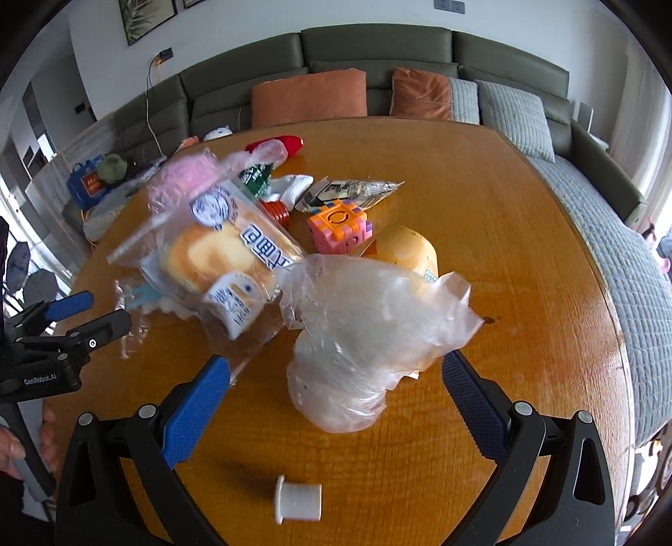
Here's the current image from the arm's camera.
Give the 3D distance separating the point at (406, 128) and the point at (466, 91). 850mm
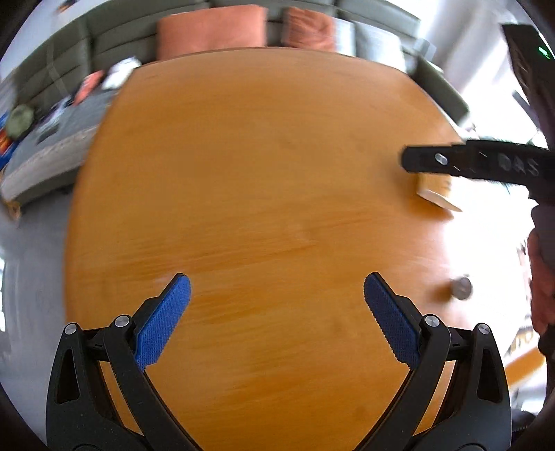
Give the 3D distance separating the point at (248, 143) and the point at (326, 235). 143mm
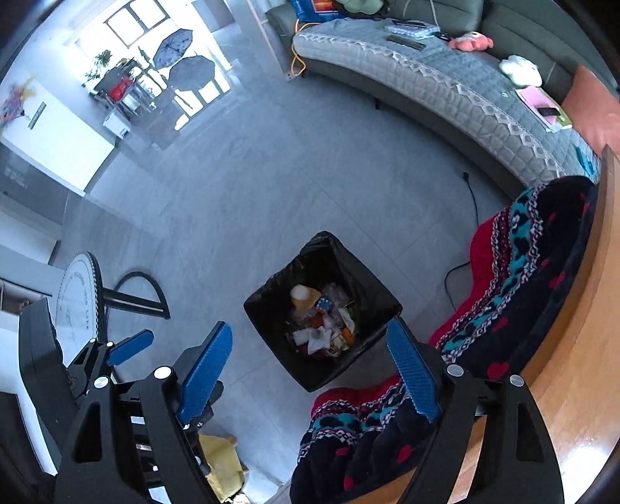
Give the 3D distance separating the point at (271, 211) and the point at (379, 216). 461mm
